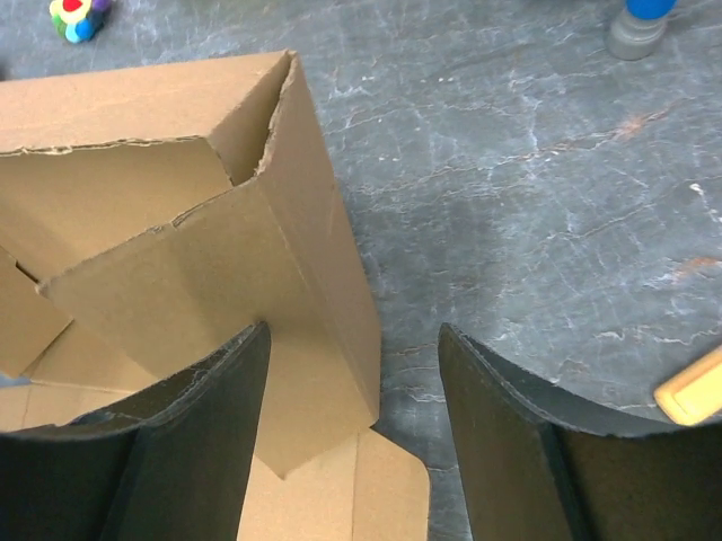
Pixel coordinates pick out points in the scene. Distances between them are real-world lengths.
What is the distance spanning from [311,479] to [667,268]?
0.250 meters

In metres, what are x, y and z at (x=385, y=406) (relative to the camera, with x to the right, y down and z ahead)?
(0.016, 0.084, 0.276)

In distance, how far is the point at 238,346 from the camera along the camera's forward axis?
0.390ft

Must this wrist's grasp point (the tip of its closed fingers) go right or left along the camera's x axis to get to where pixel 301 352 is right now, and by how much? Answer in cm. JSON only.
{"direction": "left", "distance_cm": 2.0}

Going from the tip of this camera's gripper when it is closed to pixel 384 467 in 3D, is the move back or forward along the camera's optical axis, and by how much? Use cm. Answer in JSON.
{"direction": "forward", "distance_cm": 11.6}

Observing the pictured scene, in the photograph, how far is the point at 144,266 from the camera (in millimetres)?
127

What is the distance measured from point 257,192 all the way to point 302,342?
6.9 cm

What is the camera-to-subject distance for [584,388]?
25.4 centimetres

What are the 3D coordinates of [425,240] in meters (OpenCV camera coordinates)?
(0.045, -0.021, 0.300)

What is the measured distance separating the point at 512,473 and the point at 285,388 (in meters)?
0.122

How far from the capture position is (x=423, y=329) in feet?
0.931

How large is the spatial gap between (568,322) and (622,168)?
0.109 metres

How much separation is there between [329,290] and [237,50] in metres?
0.317

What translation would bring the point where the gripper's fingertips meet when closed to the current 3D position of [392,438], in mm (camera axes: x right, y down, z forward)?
(22, 82, 121)

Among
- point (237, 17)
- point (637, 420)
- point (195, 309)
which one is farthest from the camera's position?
point (237, 17)

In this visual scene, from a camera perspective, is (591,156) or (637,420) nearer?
(637,420)

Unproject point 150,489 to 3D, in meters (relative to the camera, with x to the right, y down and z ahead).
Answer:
(-0.031, 0.033, 0.065)

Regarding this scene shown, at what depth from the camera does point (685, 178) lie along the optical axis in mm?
273

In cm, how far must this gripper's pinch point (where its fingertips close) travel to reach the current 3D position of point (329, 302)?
1.8

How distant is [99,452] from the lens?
5.3cm

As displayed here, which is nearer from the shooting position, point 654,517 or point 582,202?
point 654,517

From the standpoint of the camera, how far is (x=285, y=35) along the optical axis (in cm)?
37.9

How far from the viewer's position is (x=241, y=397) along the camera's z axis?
116 mm

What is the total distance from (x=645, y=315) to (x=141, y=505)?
0.914 ft

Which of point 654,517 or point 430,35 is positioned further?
point 430,35

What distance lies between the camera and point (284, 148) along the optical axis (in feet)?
0.440

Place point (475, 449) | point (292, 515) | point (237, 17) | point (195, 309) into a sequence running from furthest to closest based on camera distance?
point (237, 17) > point (292, 515) > point (195, 309) > point (475, 449)
